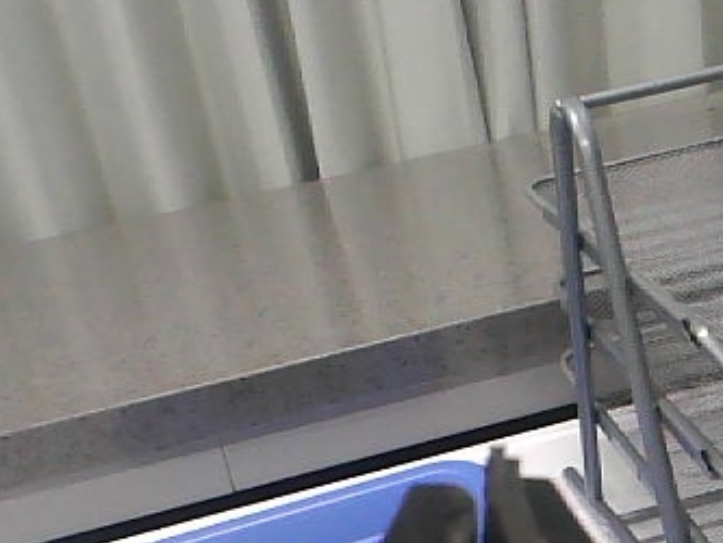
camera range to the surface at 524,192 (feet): 3
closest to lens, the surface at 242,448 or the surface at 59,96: surface at 242,448
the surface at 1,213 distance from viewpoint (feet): 4
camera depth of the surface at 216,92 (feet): 4
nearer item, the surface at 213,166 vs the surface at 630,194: surface at 630,194
